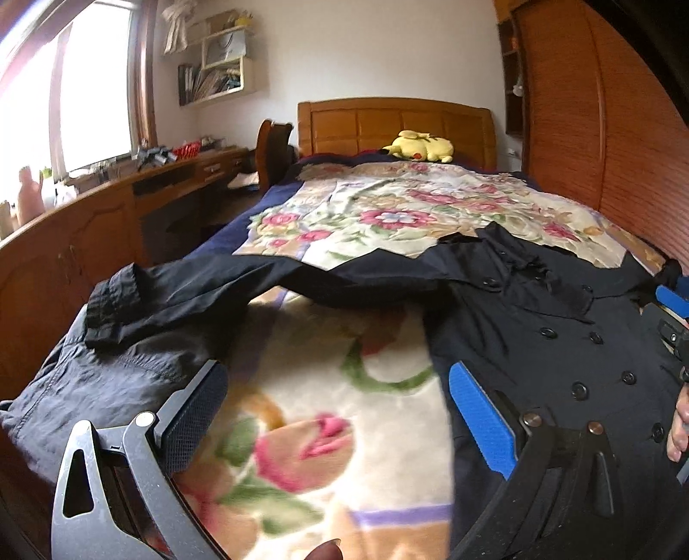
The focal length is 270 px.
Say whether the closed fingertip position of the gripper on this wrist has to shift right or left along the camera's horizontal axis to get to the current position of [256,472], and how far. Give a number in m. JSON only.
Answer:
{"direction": "left", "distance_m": 0.061}

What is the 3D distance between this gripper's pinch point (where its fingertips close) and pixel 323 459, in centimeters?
10.1

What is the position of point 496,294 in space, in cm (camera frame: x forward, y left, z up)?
(31.5, -21.2, -0.5)

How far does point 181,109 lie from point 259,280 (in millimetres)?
2071

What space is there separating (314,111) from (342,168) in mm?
617

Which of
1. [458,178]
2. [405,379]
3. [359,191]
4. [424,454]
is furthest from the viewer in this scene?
[458,178]

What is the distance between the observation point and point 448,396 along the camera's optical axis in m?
0.22

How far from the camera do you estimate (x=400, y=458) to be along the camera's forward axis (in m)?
0.17

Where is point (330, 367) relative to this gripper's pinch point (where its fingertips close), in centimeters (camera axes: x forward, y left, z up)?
(13.0, 0.8, -4.3)

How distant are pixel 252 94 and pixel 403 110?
112.0 centimetres

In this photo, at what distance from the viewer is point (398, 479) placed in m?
0.15

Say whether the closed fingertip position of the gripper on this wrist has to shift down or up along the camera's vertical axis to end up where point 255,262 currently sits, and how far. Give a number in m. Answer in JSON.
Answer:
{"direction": "up", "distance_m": 0.061}

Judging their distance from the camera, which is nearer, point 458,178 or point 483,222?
point 483,222

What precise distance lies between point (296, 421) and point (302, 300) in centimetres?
18.7

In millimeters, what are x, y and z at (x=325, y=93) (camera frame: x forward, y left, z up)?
(1533, 93, 1406)

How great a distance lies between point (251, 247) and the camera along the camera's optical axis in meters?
0.55

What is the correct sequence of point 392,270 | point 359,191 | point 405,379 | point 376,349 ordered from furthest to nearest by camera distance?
point 359,191
point 392,270
point 376,349
point 405,379

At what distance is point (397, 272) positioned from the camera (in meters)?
0.33

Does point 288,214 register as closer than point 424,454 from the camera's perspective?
No

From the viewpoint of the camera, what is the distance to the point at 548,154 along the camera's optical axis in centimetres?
104.8

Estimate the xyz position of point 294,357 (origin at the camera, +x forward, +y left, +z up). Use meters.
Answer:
(0.276, 0.047, -0.071)

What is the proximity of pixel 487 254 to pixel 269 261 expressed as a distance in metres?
0.37

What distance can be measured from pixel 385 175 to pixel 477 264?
1.04 meters

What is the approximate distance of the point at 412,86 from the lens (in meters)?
1.45

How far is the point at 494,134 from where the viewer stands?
58.46 inches

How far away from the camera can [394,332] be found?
29.9 centimetres

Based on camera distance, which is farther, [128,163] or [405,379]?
[128,163]
